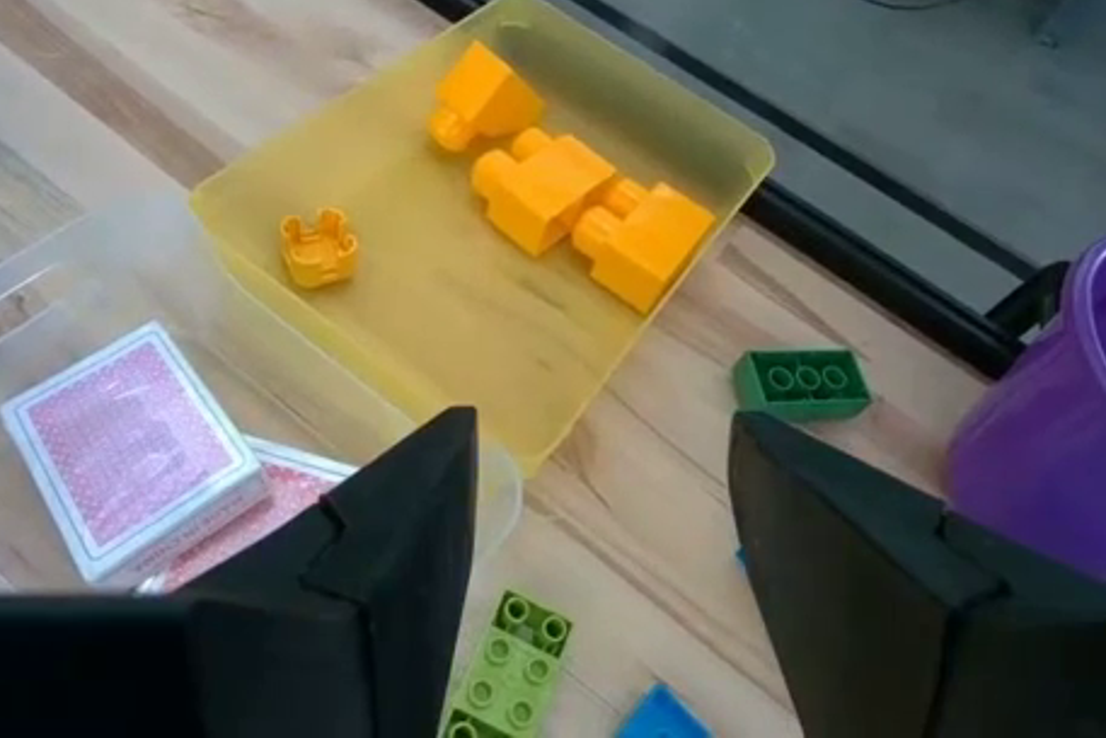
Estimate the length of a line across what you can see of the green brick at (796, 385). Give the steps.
Actual size ≈ 7.0 cm
Endpoints: (736, 387), (865, 383)
Size in pixels = √((865 − 736)² + (387 − 383)²) = 129 px
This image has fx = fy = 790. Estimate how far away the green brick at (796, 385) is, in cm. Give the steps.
Distance from the camera = focal length × actual size / size in pixels = 790 × 7.0 / 129 = 42.9 cm
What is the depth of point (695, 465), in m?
0.383
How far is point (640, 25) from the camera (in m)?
2.169
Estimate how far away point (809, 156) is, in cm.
197.4
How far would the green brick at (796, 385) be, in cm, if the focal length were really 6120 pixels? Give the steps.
Distance from the camera = focal length × actual size / size in pixels = 6120 × 7.0 / 129 = 332.1 cm
